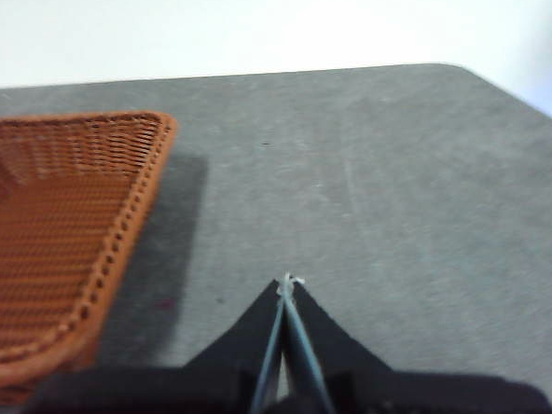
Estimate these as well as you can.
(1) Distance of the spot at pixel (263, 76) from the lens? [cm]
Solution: About 73.1 cm from the camera.
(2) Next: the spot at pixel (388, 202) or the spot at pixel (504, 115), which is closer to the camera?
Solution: The spot at pixel (388, 202) sits closer.
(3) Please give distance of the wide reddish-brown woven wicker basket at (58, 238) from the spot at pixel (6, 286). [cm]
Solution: Close to 5.5 cm.
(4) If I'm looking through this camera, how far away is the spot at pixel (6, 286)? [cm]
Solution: About 29.8 cm from the camera.
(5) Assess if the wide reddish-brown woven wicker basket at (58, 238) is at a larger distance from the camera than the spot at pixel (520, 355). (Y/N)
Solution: Y.
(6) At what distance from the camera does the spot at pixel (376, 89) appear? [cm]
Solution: Somewhere near 66.0 cm.
